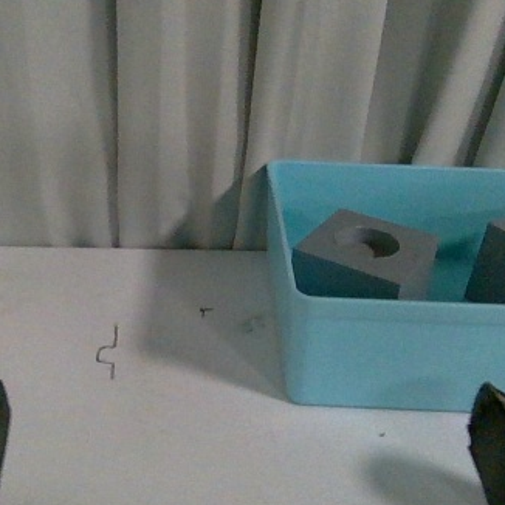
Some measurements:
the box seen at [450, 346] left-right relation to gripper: right
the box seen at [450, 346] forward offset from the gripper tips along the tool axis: 26 cm
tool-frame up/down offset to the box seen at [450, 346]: 19 cm down
